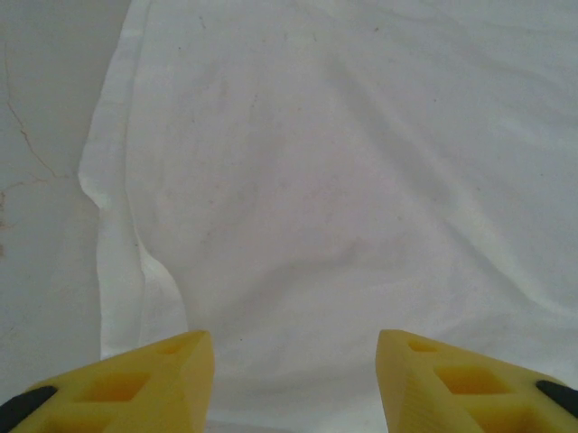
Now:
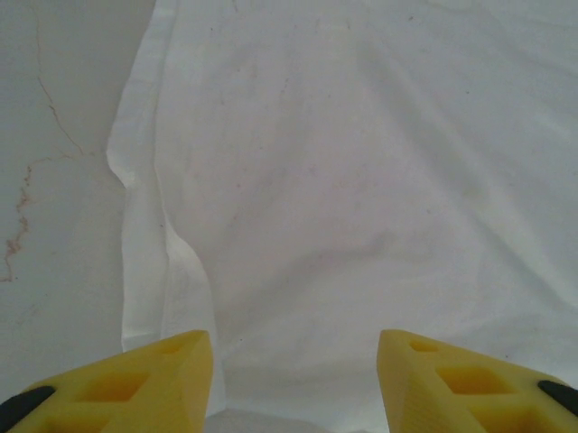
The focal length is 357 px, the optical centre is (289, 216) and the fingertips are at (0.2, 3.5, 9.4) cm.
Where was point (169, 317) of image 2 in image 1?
[145, 334]
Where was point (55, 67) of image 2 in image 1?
[25, 92]
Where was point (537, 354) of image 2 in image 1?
[507, 353]
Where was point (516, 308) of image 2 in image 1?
[486, 308]
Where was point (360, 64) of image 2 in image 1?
[328, 76]
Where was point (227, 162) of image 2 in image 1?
[199, 180]
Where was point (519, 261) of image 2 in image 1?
[488, 262]
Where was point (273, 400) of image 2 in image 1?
[252, 409]
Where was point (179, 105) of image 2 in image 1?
[149, 125]
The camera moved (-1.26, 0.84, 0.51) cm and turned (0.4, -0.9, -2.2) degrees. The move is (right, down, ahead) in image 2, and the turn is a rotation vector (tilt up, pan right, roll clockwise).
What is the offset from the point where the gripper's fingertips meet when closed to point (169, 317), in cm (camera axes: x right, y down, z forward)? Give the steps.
Same point in image 1: (145, 334)
Lens distortion: small
Without the rotation = (145, 334) rotated by (-0.4, 0.9, 2.2) degrees = (147, 331)
Parallax in x = 147 − 169 = -22 px
Pixels from centre = 147 − 289 = -142 px
Depth = (focal length × move right − pixels from centre × move ahead) / parallax = (357 × (-1.26) − (-142) × 0.51) / (-22) = (-449.82 − (-72.42)) / (-22) = -377.4 / (-22) = 17.2 cm
Right of the camera = (x − centre x) × depth / focal length = (169 − 289) × 17.2 / 357 = -5.8 cm
Down from the camera = (y − centre y) × depth / focal length = (317 − 216) × 17.2 / 357 = 4.9 cm
Offset = (right, down, depth) − fingertips = (-5.8, 4.9, 17.2) − (0.2, 3.5, 9.4) = (-6.0, 1.4, 7.8) cm
Between the fingers? no
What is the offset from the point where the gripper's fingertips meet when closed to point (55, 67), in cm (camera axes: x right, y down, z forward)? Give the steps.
Same point in image 1: (25, 92)
Lens distortion: small
Without the rotation = (25, 92) rotated by (-0.4, 0.9, 2.2) degrees = (39, 86)
Parallax in y = 86 − 67 = 19 px
Pixels from centre = 86 − 216 = -130 px
Depth = (focal length × move down − pixels from centre × move ahead) / parallax = (357 × 0.84 − (-130) × 0.51) / 19 = (299.88 − (-66.3)) / 19 = 366.18 / 19 = 19.3 cm
Right of the camera ≈ -12.8 cm
Down from the camera ≈ -8.2 cm
Offset = (right, down, depth) − fingertips = (-12.8, -8.2, 19.3) − (0.2, 3.5, 9.4) = (-13.0, -11.7, 9.9) cm
Between the fingers? no
